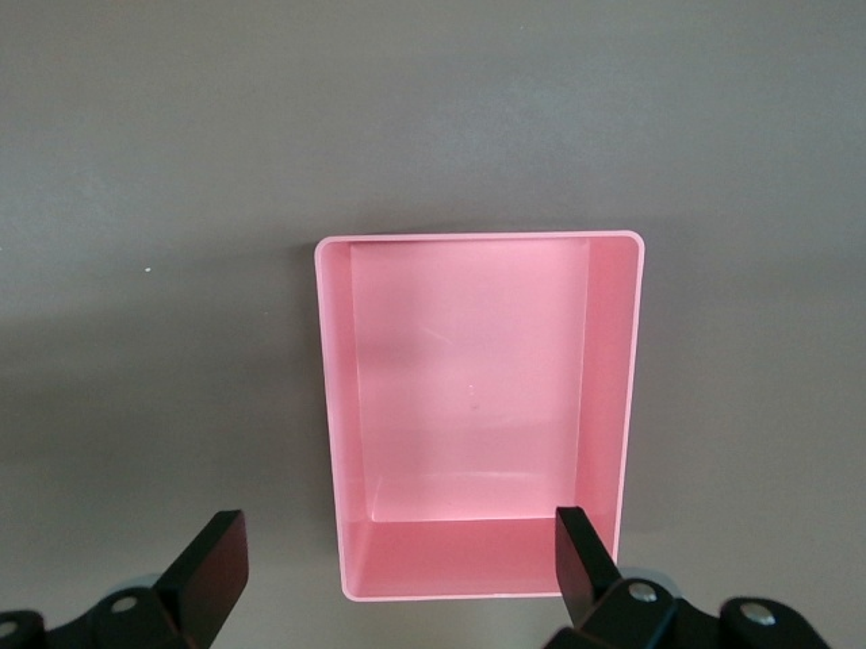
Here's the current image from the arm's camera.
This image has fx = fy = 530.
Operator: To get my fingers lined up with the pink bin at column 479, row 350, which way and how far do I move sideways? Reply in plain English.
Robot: Probably 2 in to the right.
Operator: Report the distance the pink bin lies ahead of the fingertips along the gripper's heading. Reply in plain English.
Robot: Close to 13 in.
